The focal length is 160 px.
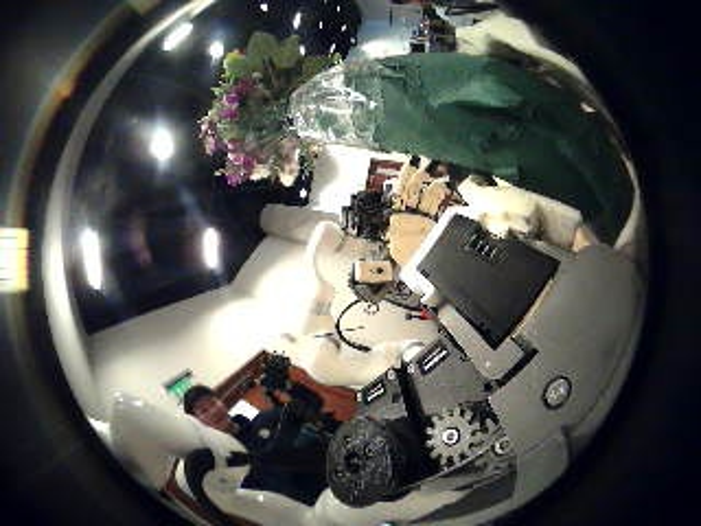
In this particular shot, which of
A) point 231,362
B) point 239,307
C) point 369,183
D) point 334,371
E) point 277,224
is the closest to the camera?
point 334,371

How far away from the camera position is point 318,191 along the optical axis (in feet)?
13.42

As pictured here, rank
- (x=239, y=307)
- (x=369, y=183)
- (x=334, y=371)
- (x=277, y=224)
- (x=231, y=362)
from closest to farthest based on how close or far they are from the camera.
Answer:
1. (x=334, y=371)
2. (x=231, y=362)
3. (x=239, y=307)
4. (x=277, y=224)
5. (x=369, y=183)

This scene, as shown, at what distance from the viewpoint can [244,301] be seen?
234.8 centimetres

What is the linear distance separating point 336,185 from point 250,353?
153.53 inches

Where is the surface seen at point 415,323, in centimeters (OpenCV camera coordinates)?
(96.6, 90.6, 213.5)

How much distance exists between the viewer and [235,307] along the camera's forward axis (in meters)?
2.14

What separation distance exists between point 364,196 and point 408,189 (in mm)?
94

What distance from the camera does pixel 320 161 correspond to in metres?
4.00

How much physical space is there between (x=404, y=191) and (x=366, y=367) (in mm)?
464

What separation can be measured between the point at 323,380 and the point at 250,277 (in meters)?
2.84

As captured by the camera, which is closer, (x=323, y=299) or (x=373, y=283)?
(x=373, y=283)

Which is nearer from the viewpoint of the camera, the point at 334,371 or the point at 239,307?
the point at 334,371

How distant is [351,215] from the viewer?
296 millimetres

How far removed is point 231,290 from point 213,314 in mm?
788

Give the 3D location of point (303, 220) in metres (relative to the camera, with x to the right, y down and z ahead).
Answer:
(-0.745, -0.670, 2.788)

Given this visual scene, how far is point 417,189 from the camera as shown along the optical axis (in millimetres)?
213

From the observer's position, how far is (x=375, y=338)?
1.99m

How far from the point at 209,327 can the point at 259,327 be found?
657 millimetres

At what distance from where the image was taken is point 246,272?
2766mm

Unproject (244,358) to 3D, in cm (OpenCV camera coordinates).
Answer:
(-105.2, 102.6, 136.9)

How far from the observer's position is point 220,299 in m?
2.22

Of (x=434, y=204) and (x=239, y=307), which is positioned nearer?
(x=434, y=204)
